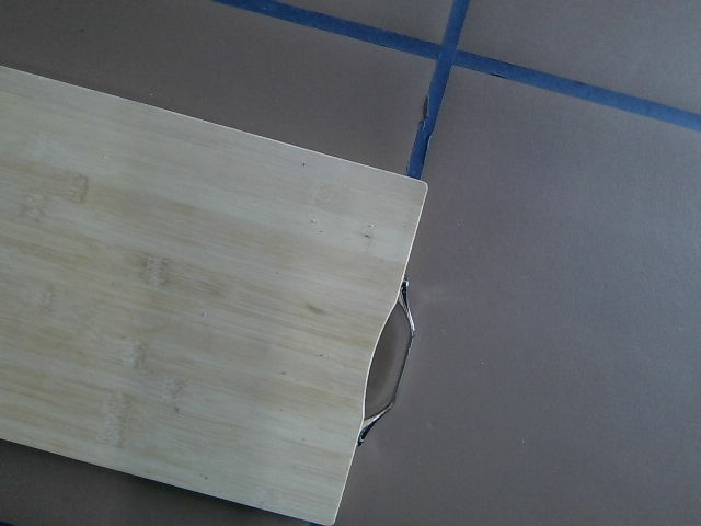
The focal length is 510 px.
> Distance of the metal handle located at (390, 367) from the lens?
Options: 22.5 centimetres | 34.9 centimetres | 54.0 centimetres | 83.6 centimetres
34.9 centimetres
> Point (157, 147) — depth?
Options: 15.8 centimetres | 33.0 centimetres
33.0 centimetres
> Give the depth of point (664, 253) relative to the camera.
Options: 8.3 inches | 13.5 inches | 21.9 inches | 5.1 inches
13.5 inches
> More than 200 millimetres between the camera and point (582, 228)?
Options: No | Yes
Yes
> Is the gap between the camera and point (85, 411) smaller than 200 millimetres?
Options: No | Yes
No
